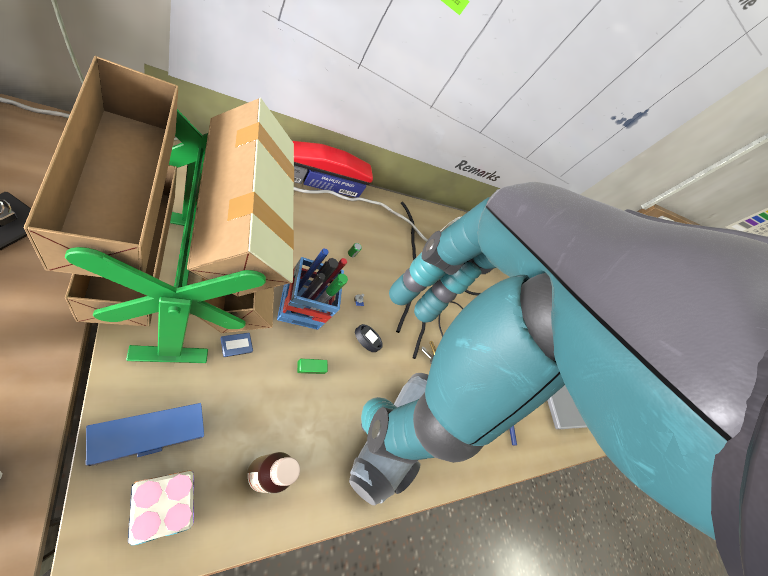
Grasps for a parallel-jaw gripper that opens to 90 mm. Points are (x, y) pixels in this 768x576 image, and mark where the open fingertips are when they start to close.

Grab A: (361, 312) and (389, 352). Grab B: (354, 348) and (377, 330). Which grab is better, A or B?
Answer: B

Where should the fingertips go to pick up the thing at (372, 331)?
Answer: [[353, 322], [378, 356]]

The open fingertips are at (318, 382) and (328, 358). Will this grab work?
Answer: Yes

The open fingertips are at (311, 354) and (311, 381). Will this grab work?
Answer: Yes

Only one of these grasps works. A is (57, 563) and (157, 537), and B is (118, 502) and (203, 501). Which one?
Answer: B

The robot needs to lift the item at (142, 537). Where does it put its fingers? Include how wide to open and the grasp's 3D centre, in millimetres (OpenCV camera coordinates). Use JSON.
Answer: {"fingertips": [[117, 515], [202, 494]], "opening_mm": 77, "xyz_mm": [-239, 234, 377]}

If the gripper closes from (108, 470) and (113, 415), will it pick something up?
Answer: Yes

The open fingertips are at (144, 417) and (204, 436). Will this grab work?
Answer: No

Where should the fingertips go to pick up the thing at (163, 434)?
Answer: [[147, 406], [150, 464]]

